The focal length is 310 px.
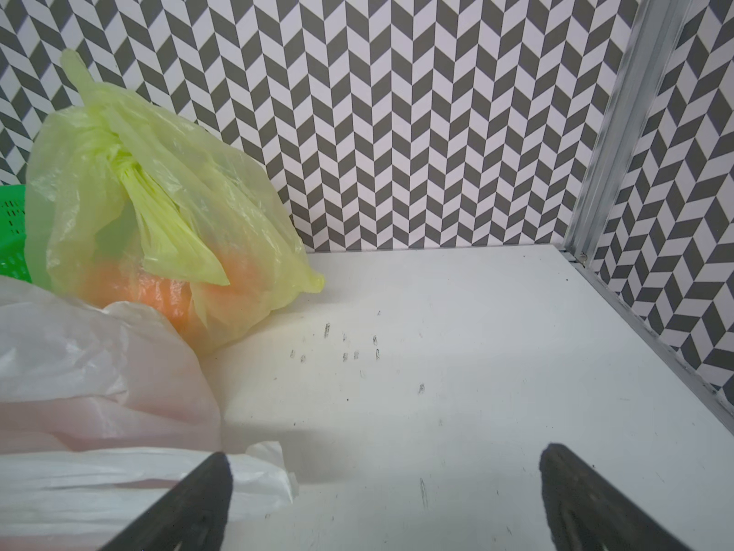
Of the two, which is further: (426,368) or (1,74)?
(1,74)

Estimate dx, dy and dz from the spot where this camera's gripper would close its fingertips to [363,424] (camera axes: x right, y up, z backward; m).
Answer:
(-0.003, -0.054, -0.141)

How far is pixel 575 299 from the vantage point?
0.367 metres

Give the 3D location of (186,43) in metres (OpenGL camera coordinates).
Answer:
(-0.214, 0.256, -0.376)

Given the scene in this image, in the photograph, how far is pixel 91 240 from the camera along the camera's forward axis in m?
0.243

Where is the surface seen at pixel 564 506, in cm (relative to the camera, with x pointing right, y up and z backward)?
(5.3, -5.8, -8.1)

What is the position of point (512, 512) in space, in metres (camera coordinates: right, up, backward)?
(0.089, -0.136, -0.184)

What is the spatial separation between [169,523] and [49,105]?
56.8cm

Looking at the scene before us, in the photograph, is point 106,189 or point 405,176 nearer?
point 106,189

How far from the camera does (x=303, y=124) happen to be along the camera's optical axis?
1.385ft

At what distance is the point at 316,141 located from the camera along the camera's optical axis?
0.434m

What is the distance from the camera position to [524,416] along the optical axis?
23.7 centimetres

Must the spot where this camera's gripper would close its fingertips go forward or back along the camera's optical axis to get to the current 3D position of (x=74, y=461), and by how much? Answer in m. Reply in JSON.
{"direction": "forward", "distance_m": 0.039}

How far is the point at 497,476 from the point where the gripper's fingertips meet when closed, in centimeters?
15.5

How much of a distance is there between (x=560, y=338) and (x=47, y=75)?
2.190ft

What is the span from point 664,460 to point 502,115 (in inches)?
14.87

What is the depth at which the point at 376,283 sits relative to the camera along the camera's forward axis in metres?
0.399

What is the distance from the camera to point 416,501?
0.190 metres

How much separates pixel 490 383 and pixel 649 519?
21.0 centimetres

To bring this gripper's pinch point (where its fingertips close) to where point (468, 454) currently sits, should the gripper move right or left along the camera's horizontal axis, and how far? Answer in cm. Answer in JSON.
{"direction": "right", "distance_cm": 7.1}

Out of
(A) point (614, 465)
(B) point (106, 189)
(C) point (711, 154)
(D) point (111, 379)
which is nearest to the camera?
(D) point (111, 379)

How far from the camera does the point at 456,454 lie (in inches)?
8.40

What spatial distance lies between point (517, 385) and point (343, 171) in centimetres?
34.0

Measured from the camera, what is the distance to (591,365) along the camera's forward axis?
281 millimetres

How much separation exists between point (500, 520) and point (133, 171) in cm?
34.6

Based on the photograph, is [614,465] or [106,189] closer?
[614,465]

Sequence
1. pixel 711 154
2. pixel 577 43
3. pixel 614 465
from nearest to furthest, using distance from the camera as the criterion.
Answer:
pixel 614 465, pixel 711 154, pixel 577 43
